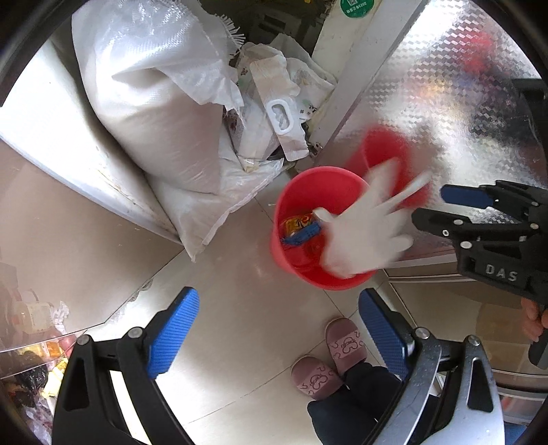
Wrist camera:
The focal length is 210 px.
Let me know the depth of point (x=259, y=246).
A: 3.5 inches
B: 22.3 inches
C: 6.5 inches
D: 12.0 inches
B
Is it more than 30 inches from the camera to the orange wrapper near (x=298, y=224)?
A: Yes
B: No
B
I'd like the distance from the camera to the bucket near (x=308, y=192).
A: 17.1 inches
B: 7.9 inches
A
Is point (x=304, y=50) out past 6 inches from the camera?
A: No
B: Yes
B
